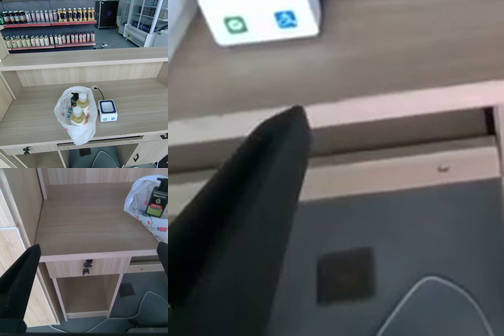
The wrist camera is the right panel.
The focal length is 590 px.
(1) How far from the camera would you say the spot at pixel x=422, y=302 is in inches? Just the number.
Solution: 44.5
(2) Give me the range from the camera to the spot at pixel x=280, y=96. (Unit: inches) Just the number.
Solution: 21.0
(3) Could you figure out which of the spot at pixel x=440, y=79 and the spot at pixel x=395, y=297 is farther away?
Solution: spot at pixel x=395, y=297
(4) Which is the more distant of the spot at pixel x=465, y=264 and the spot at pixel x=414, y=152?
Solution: spot at pixel x=465, y=264
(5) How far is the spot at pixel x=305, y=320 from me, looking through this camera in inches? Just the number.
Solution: 46.6
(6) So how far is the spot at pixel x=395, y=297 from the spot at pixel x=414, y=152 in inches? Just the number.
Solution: 24.6
